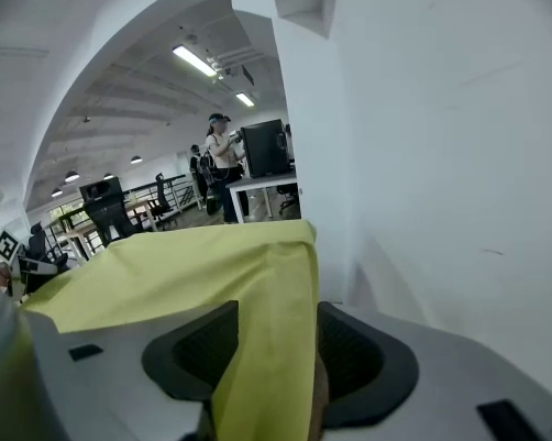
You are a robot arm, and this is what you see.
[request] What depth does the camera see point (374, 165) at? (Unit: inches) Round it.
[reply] 14 inches.
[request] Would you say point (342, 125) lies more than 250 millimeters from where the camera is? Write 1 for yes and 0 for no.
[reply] 1
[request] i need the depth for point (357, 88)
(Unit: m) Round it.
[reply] 0.34 meters.
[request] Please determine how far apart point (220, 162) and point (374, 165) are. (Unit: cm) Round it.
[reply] 188 centimeters.
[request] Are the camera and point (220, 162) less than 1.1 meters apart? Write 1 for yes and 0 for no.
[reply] 0
